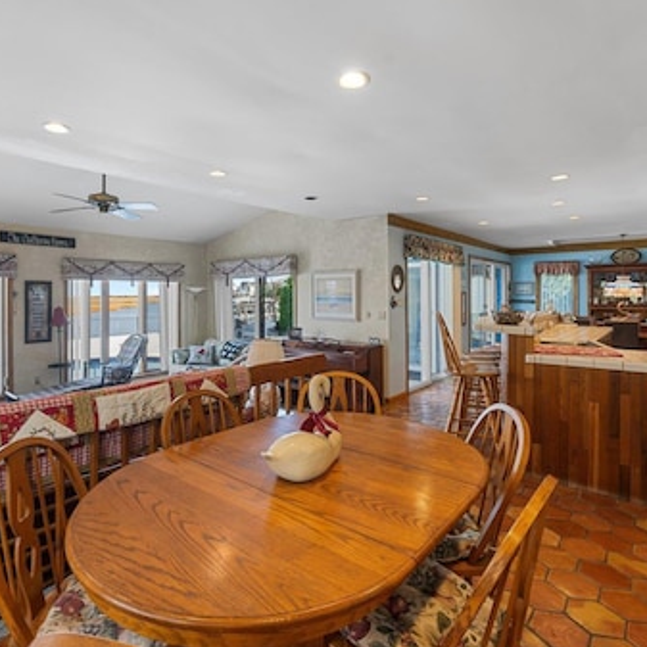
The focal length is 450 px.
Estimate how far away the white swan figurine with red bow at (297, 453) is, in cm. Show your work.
Opposite edges: (262, 455), (339, 455)
Physical size ≈ 23.4 cm
Size in pixels = 339 − 262 = 77 px
Depth = focal length × physical size ÷ size in pixels = 450 × 23.4 ÷ 77 = 136.8 cm
